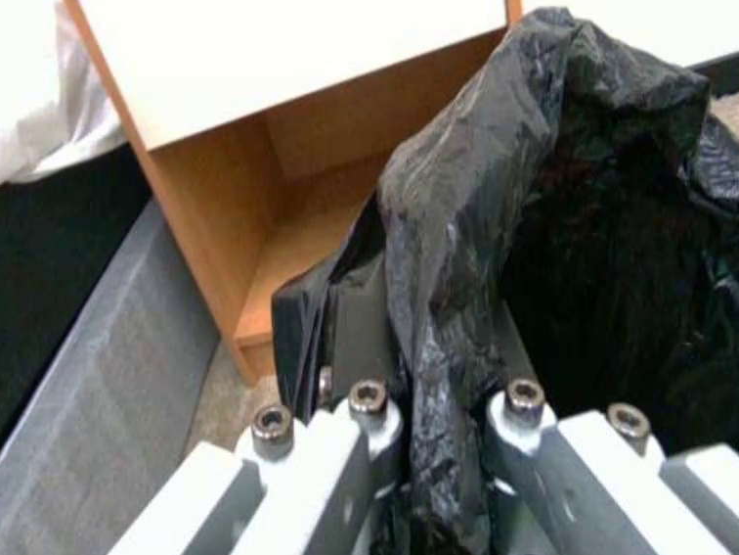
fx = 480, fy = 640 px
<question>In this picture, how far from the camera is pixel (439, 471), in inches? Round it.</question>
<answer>3</answer>
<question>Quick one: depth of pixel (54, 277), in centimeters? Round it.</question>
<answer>47</answer>
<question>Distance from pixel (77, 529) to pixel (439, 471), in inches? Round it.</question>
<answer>18</answer>
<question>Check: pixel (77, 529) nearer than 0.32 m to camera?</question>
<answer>No</answer>
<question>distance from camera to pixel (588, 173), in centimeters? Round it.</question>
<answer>15</answer>
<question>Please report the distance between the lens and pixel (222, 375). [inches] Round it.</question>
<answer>26</answer>
